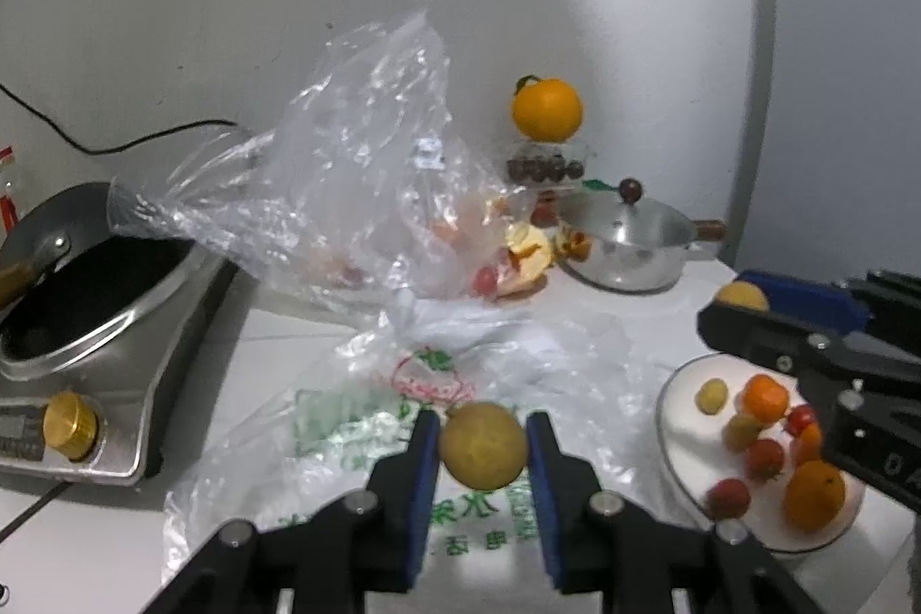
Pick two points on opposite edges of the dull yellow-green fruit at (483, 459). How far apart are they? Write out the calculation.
True size ≈ 2.5 cm
Opposite edges: (483, 401), (483, 492)
Size in the image = 492 - 401 = 91 px
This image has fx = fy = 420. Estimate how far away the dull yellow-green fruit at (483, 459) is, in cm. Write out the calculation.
Depth = focal length · true size / size in the image = 420 · 2.5 / 91 = 11.5 cm
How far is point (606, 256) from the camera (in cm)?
39.9
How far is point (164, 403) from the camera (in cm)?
22.3
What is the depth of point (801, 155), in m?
0.440
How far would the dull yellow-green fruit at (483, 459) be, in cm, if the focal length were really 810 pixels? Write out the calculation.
Depth = focal length · true size / size in the image = 810 · 2.5 / 91 = 22.3 cm
